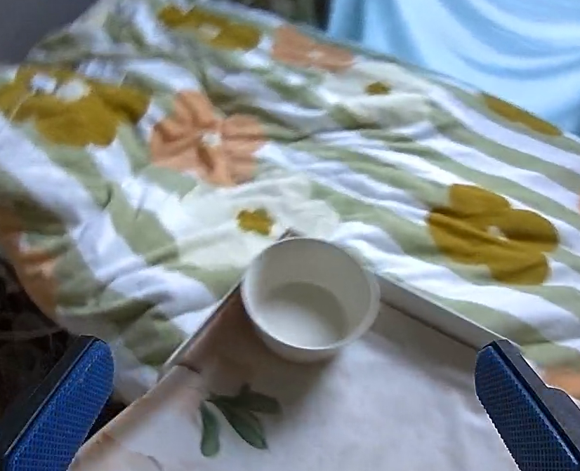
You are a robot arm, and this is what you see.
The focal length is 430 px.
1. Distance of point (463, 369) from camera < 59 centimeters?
yes
